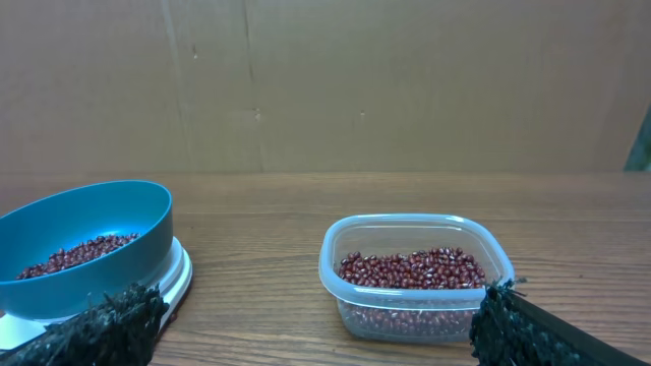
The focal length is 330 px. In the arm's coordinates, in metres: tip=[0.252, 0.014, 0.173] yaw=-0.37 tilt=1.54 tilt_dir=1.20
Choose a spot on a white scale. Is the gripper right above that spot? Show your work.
White scale: at (18, 329)
Spot straight below the gripper: below the picture
Gap right in the picture ≈ -0.281 m
Gap up in the picture ≈ 0.136 m
Picture right, in the arm's axes = (cos(yaw), sin(yaw)) = (cos(-0.37), sin(-0.37)) = (0.932, -0.362)
Picture up, in the arm's axes = (-sin(yaw), cos(yaw)) = (0.362, 0.932)
Move = gap right · picture right + gap up · picture up = -0.281 · (0.932, -0.362) + 0.136 · (0.362, 0.932) = (-0.213, 0.228) m
Goal = tip + move = (0.252, 0.014) + (-0.213, 0.228) = (0.039, 0.242) m
Length of the move = √((-0.213)² + 0.228²) = 0.312 m
Lined up (within 0.02 m)? 0.312 ≥ 0.02, so no
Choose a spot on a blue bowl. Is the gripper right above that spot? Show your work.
Blue bowl: at (123, 207)
Spot straight below the gripper: below the picture
Gap right in the picture ≈ -0.238 m
Gap up in the picture ≈ 0.260 m
Picture right, in the arm's axes = (cos(yaw), sin(yaw)) = (cos(-0.37), sin(-0.37)) = (0.932, -0.362)
Picture up, in the arm's axes = (-sin(yaw), cos(yaw)) = (0.362, 0.932)
Move = gap right · picture right + gap up · picture up = -0.238 · (0.932, -0.362) + 0.260 · (0.362, 0.932) = (-0.128, 0.328) m
Goal = tip + move = (0.252, 0.014) + (-0.128, 0.328) = (0.124, 0.342) m
Length of the move = √((-0.128)² + 0.328²) = 0.352 m
Lined up (within 0.02 m)? 0.352 ≥ 0.02, so no
